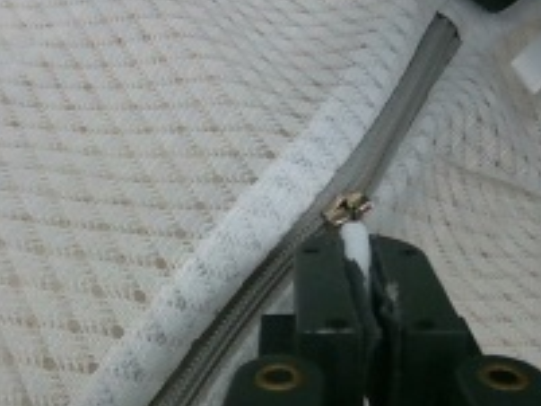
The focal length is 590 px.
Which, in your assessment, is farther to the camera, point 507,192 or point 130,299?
point 507,192

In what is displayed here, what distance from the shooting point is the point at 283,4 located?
0.180m

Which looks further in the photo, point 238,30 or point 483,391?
point 238,30

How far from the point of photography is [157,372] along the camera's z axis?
10.4 cm

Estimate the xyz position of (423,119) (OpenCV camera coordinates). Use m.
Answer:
(0.043, -0.023, 0.164)

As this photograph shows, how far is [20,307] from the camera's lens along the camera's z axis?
12.1cm

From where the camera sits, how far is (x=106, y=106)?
15.1 cm

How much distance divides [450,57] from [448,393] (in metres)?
0.124

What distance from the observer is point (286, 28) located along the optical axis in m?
0.176

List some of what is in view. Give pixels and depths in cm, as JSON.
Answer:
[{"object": "small metal slider", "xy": [348, 208], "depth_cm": 13.9}]

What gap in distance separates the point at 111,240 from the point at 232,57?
0.063 m

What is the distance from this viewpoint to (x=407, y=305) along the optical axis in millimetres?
78

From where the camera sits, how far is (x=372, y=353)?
82 millimetres

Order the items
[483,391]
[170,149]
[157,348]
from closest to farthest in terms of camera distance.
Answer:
[483,391]
[157,348]
[170,149]

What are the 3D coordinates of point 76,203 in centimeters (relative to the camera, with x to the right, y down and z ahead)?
(-4.4, 0.0, 13.6)

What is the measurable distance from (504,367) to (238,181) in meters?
0.091

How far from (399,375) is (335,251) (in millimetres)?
31

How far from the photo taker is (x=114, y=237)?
5.27 inches
